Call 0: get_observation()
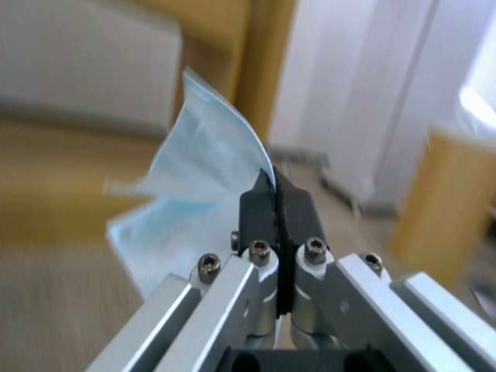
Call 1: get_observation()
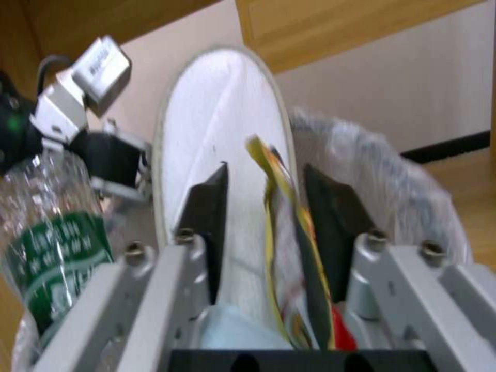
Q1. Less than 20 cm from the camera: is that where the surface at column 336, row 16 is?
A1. No

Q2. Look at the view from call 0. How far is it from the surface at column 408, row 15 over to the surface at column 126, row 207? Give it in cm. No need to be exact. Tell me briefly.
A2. I'd say 128 cm.

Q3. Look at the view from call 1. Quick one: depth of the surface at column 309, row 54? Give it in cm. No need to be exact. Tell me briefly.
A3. About 34 cm from the camera.

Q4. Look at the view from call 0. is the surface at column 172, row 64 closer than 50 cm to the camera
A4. No

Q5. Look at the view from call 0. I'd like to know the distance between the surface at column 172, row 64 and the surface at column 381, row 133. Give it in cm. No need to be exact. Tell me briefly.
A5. I get 99 cm.

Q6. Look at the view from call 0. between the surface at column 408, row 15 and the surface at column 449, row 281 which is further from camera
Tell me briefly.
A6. The more distant is the surface at column 408, row 15.

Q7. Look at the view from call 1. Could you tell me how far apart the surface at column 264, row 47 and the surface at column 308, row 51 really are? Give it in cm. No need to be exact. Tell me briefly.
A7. roughly 6 cm

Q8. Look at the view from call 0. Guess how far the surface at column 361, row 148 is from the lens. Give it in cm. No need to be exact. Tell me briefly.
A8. I'd say 126 cm.

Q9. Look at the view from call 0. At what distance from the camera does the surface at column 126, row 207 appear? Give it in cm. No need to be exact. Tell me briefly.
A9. Its depth is about 57 cm.

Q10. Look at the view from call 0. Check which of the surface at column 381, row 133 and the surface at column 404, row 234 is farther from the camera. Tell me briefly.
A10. I think the surface at column 381, row 133.

